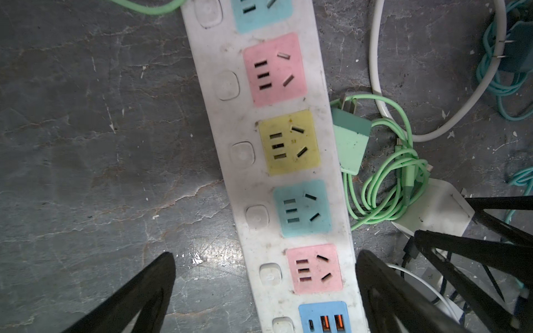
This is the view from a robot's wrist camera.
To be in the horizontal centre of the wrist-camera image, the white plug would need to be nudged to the left.
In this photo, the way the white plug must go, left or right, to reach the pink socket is left.
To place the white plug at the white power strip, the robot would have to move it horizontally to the left in the image.
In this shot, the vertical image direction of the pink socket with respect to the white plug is down.
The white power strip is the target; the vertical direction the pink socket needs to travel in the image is up.
